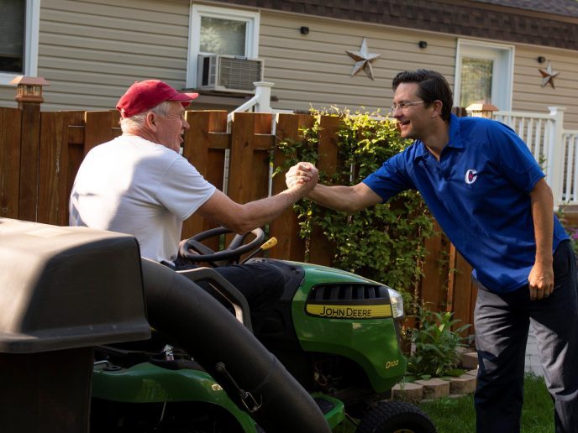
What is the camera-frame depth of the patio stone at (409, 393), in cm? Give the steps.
Edges: (392, 390), (422, 393)
Actual size across the view ≈ 19.8 cm
Apparent size = √((422 − 392)² + (393 − 390)²) = 30 px
Focal length ≈ 870 px
Depth = focal length × actual size / apparent size = 870 × 19.8 / 30 = 574.2 cm
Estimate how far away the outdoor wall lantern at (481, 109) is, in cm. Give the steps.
Edges: (466, 107), (498, 111)
Actual size across the view ≈ 25.5 cm
Apparent size = √((498 − 466)² + (111 − 107)²) = 32 px
Depth = focal length × actual size / apparent size = 870 × 25.5 / 32 = 693.3 cm
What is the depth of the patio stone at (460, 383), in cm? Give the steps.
Edges: (449, 383), (475, 383)
Actual size across the view ≈ 17.8 cm
Apparent size = 475 − 449 = 26 px
Depth = focal length × actual size / apparent size = 870 × 17.8 / 26 = 595.6 cm
